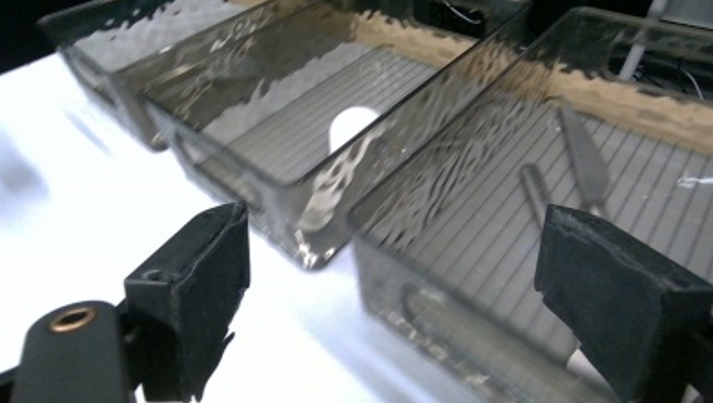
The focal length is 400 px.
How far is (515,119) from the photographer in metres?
0.301

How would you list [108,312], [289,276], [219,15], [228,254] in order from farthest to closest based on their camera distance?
[219,15] → [289,276] → [228,254] → [108,312]

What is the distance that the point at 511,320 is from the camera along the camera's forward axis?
8.35 inches

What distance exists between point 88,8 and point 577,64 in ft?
1.455

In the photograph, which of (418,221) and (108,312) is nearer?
(108,312)

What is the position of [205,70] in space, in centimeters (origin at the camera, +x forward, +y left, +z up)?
(29.8, 11.5, 10.0)

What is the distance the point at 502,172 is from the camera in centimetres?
28.5

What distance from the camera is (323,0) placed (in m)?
0.348

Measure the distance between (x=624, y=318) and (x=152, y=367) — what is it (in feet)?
0.267

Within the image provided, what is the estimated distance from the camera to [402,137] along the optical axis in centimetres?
24.3

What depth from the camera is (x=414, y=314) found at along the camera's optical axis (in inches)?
7.00

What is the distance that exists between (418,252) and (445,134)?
75 millimetres

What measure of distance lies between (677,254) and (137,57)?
0.505 metres

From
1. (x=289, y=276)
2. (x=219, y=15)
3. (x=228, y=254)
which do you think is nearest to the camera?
(x=228, y=254)

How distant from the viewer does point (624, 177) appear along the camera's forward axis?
272mm

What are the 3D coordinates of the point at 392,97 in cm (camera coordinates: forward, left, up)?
(36.0, -3.3, 9.5)

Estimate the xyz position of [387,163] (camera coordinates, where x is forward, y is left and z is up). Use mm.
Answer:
(246, -19, 24)

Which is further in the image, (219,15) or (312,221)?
(219,15)

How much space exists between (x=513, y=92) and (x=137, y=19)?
384mm

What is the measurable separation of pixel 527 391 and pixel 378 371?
75 mm

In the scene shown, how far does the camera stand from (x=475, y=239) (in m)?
0.248

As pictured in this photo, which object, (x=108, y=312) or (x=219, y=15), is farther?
(x=219, y=15)

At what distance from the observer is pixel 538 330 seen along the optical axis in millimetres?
207
